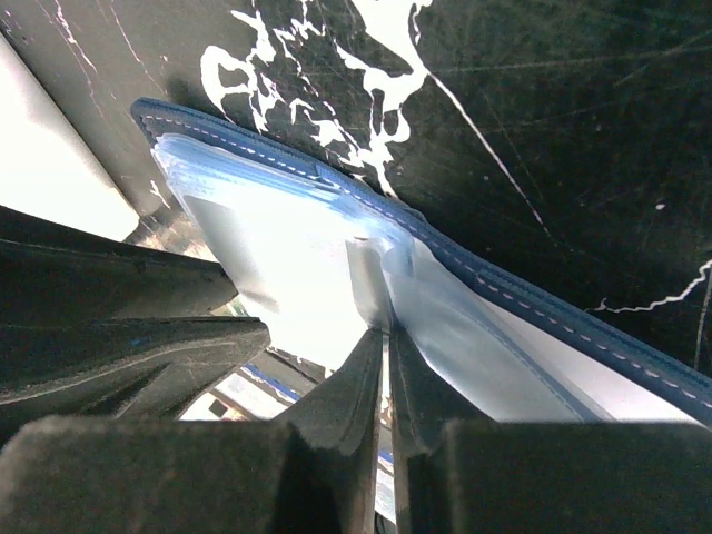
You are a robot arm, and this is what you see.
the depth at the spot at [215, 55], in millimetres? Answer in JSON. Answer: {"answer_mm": 102}
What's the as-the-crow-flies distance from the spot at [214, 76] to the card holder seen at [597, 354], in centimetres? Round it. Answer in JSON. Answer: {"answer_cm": 10}
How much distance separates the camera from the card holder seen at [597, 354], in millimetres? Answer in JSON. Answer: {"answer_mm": 85}
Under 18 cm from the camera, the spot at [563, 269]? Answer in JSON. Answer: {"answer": true}
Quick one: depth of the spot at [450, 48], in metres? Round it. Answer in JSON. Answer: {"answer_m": 0.07}
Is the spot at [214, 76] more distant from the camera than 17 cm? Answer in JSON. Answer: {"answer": false}
